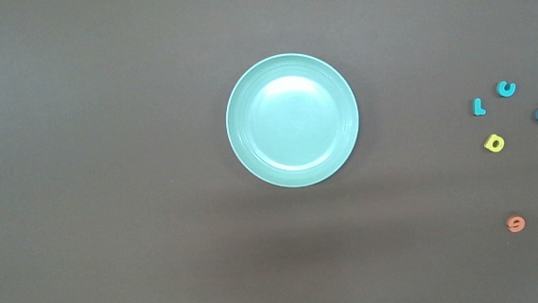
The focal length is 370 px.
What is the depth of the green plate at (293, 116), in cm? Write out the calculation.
Physical size ≈ 19.6 cm
Edge pixels: (292, 54), (292, 187)
Size in the image = 187 − 54 = 133 px
Distance = focal length × physical size / size in the image = 370 × 19.6 / 133 = 54.5 cm
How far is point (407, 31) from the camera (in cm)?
54.0
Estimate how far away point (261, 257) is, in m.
0.612
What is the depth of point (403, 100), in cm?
55.9
